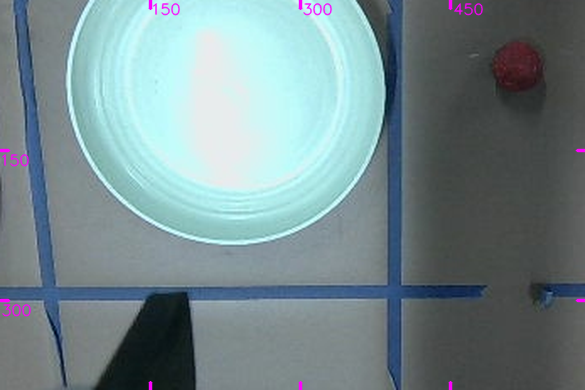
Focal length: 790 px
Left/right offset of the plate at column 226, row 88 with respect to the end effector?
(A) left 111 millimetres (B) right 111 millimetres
(A) left 111 millimetres
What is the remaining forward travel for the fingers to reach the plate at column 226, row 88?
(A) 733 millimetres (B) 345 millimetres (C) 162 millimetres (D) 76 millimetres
(B) 345 millimetres
